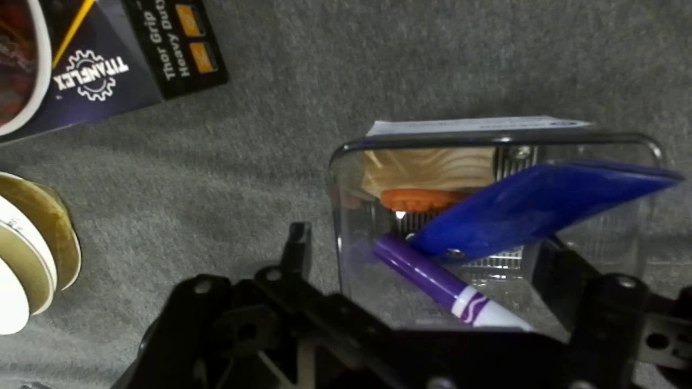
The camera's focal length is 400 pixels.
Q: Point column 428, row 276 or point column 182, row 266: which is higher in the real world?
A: point column 428, row 276
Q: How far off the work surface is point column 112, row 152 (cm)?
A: about 0.0 cm
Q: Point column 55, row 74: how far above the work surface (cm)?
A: about 6.1 cm
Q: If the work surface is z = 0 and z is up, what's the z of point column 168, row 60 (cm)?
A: about 4.3 cm
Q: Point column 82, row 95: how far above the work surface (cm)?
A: about 5.9 cm
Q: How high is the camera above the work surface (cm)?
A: about 20.6 cm
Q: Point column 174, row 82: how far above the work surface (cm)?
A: about 4.5 cm
